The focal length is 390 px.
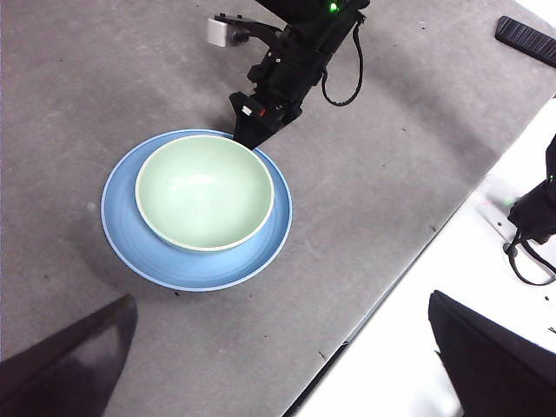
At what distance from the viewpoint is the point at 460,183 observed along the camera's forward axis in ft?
1.798

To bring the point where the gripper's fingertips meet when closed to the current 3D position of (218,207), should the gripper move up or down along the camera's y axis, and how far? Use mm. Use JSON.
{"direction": "up", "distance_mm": 32}

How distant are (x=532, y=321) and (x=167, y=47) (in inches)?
23.23

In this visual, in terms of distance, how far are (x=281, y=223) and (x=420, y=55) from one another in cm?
43.6

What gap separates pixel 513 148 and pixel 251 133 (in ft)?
1.370

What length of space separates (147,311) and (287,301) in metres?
0.140

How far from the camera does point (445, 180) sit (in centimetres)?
54.6

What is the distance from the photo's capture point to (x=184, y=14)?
0.601 metres

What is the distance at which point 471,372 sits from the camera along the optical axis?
97 millimetres

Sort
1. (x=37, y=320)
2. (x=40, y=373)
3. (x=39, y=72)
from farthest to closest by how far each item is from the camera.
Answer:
(x=39, y=72) > (x=37, y=320) > (x=40, y=373)

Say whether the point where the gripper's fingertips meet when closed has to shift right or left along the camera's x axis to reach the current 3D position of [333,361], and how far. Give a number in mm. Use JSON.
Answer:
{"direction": "right", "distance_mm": 48}

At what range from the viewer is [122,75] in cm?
52.1

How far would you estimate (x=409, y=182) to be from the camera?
1.739ft

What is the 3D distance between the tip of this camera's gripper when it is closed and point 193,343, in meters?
0.289

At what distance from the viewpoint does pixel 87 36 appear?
541mm

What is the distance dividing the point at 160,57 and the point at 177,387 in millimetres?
423

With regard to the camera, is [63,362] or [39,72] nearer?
[63,362]

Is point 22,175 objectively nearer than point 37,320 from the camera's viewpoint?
No

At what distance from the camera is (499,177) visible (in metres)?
0.570

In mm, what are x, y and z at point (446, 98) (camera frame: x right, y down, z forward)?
(258, -176, 630)

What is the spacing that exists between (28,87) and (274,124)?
1.016 ft

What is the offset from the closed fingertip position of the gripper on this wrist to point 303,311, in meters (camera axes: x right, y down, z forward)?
(0.019, 0.079, 0.294)

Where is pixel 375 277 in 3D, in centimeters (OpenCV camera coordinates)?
(10.5, 7.9, 45.3)

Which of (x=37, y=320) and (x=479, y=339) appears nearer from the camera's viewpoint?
(x=479, y=339)

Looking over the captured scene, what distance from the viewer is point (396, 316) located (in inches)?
17.12

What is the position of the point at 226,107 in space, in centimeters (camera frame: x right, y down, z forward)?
(-7.8, -13.6, 52.9)

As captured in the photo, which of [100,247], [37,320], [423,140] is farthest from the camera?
[423,140]
